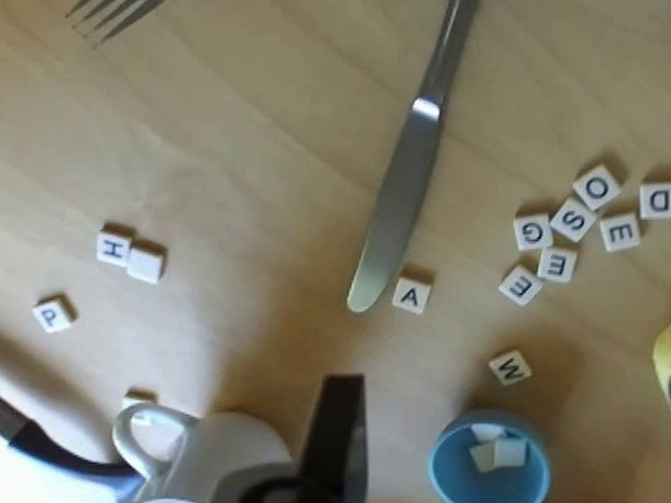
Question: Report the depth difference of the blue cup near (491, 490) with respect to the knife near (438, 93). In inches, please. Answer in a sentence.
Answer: The difference in camera distance, the blue cup near (491, 490) minus the knife near (438, 93), is 2.9 inches.

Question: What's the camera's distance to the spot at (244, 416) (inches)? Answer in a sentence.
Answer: Relative to the camera, the spot at (244, 416) sits at a depth of 22.5 inches.

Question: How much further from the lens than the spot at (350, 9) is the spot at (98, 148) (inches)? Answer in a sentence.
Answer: The spot at (98, 148) is more remote from the camera than the spot at (350, 9) by 2.9 inches.

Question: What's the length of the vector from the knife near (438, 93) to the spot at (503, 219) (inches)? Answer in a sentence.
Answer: In the real scene, the knife near (438, 93) and the spot at (503, 219) are separated by 3.0 inches, point to point.

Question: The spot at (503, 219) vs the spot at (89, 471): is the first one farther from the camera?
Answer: no

